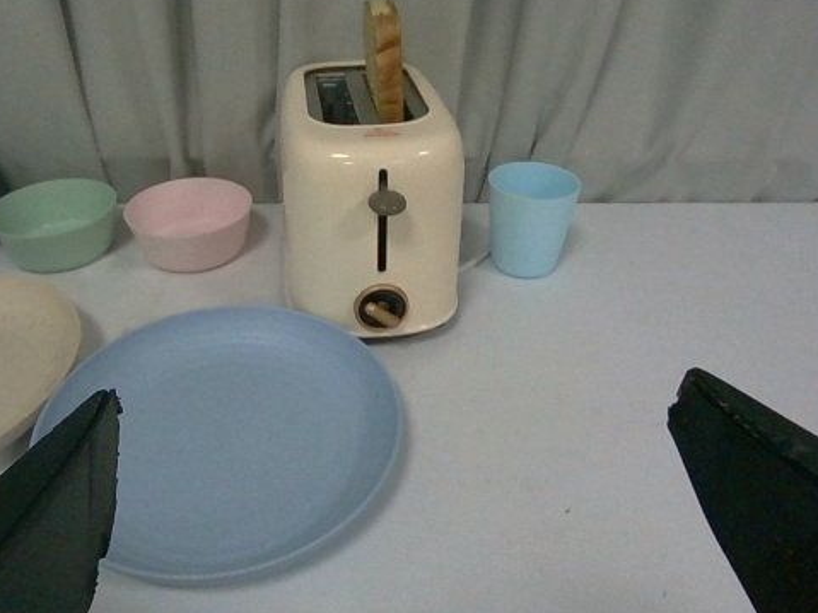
Prompt: How much should the claw move across and up or down to aim at the blue plate at pixel (x=227, y=439) (cm)? A rough figure will do. Digits only. Positive means right and down.
Response: [-6, 25]

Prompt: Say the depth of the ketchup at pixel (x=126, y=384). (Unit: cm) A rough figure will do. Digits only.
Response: Not in view.

